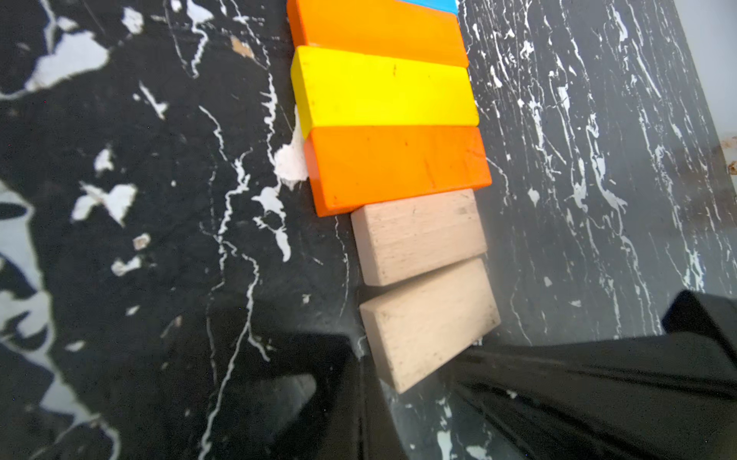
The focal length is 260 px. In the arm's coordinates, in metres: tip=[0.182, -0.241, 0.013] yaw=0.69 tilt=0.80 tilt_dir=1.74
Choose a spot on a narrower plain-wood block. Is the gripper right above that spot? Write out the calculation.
Narrower plain-wood block: at (426, 320)
Spot straight below the gripper: (355, 366)
Error right in the picture: about 0.022 m
Error up in the picture: about 0.017 m
Picture right, in the arm's axes = (cos(yaw), sin(yaw)) = (cos(0.69), sin(0.69)) = (0.771, 0.637)
Picture up, in the arm's axes = (-sin(yaw), cos(yaw)) = (-0.637, 0.771)
Move = error right * picture right + error up * picture up = 0.022 * (0.771, 0.637) + 0.017 * (-0.637, 0.771) = (0.006, 0.027) m
Goal = tip + move = (0.182, -0.241) + (0.006, 0.027) = (0.188, -0.214) m
Distance to move = sqrt(0.006^2 + 0.027^2) = 0.028 m
Lined up (within 0.02 m)? 0.028 >= 0.02, so no
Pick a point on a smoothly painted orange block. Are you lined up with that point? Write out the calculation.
Smoothly painted orange block: at (369, 165)
Spot straight below the gripper: (355, 366)
Error right in the picture: about -0.002 m
Error up in the picture: about 0.070 m
Picture right, in the arm's axes = (cos(yaw), sin(yaw)) = (cos(0.69), sin(0.69)) = (0.771, 0.637)
Picture up, in the arm's axes = (-sin(yaw), cos(yaw)) = (-0.637, 0.771)
Move = error right * picture right + error up * picture up = -0.002 * (0.771, 0.637) + 0.070 * (-0.637, 0.771) = (-0.046, 0.053) m
Goal = tip + move = (0.182, -0.241) + (-0.046, 0.053) = (0.136, -0.188) m
Distance to move = sqrt((-0.046)^2 + 0.053^2) = 0.070 m
Lined up (within 0.02 m)? 0.070 >= 0.02, so no
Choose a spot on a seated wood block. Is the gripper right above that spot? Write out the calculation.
Seated wood block: at (351, 88)
Spot straight below the gripper: (355, 366)
Error right in the picture: about -0.010 m
Error up in the picture: about 0.098 m
Picture right, in the arm's axes = (cos(yaw), sin(yaw)) = (cos(0.69), sin(0.69)) = (0.771, 0.637)
Picture up, in the arm's axes = (-sin(yaw), cos(yaw)) = (-0.637, 0.771)
Move = error right * picture right + error up * picture up = -0.010 * (0.771, 0.637) + 0.098 * (-0.637, 0.771) = (-0.070, 0.069) m
Goal = tip + move = (0.182, -0.241) + (-0.070, 0.069) = (0.112, -0.172) m
Distance to move = sqrt((-0.070)^2 + 0.069^2) = 0.098 m
Lined up (within 0.02 m)? 0.098 >= 0.02, so no
